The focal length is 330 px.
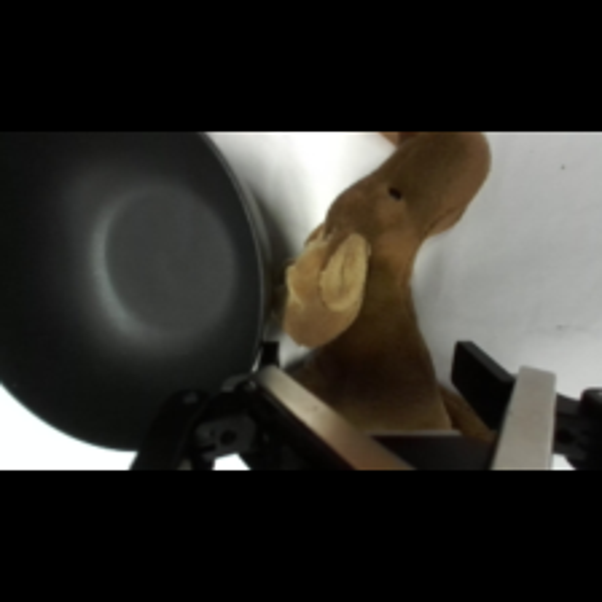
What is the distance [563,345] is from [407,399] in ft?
0.30

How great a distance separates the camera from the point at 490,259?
16.0 cm

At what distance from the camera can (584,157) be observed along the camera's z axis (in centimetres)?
14.2

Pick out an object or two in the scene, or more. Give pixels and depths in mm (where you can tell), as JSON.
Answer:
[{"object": "brown deer", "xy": [382, 288]}, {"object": "grey bowl", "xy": [127, 270], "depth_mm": 205}]

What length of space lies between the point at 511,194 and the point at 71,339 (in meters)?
0.26

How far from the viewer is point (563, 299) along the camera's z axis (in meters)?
0.16

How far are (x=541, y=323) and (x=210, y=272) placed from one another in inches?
7.01

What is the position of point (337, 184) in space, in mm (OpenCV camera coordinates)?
(18, -62, 166)

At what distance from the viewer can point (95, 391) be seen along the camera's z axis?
19.2 centimetres

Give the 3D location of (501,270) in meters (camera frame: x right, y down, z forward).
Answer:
(0.098, -0.017, 0.160)

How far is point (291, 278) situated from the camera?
127 mm

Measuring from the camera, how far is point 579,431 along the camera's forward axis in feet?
0.32

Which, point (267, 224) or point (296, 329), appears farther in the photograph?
point (267, 224)

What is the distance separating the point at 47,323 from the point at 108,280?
42mm

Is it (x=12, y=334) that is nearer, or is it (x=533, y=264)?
(x=533, y=264)

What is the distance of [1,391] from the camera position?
0.840ft

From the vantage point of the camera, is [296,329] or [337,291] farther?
[296,329]

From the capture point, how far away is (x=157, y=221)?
193mm
